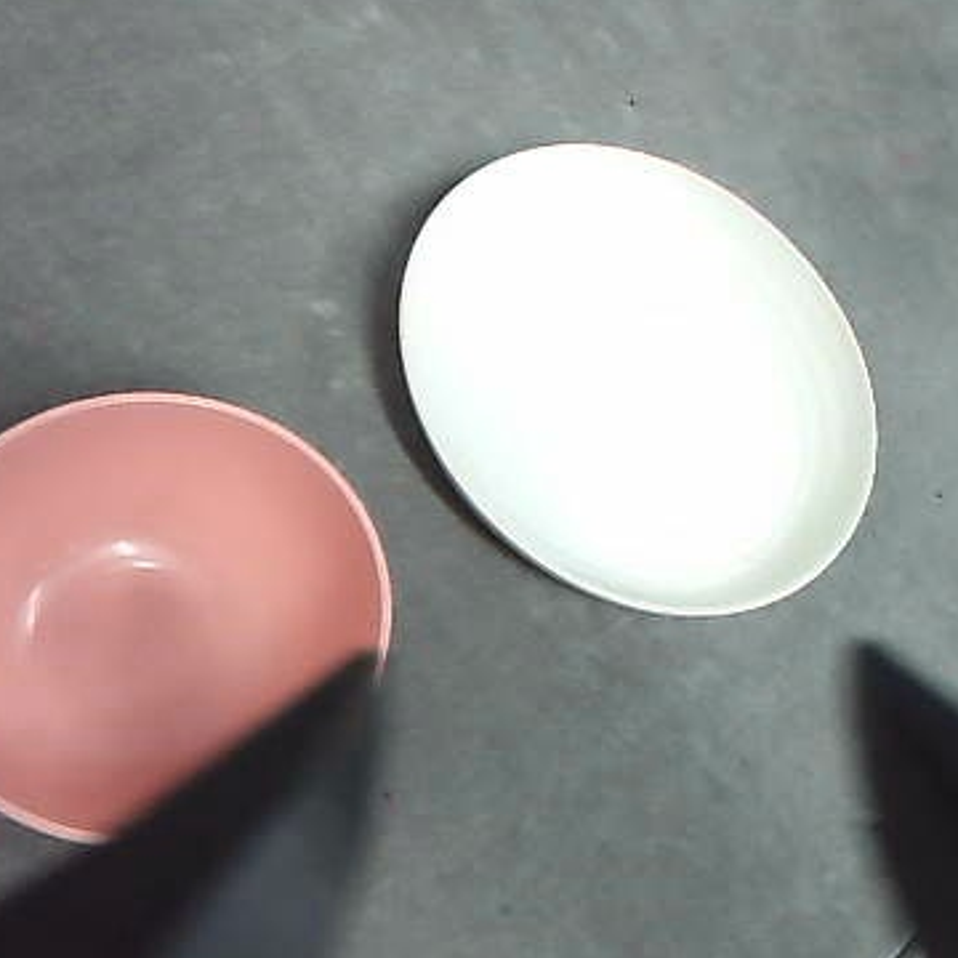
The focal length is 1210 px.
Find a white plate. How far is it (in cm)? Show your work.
Location: (639, 373)
Edge pixels: (450, 193), (824, 568)
Size in pixels = √((824 - 450)² + (568 - 193)²) = 530 px
Real size ≈ 19.9 cm
Depth = focal length · real size / size in pixels = 1210 · 19.9 / 530 = 45.4 cm
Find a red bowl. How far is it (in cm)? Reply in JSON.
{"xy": [142, 568], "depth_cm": 36.3}
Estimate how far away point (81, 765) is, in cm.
32.4
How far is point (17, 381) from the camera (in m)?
0.38
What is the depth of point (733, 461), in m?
0.47
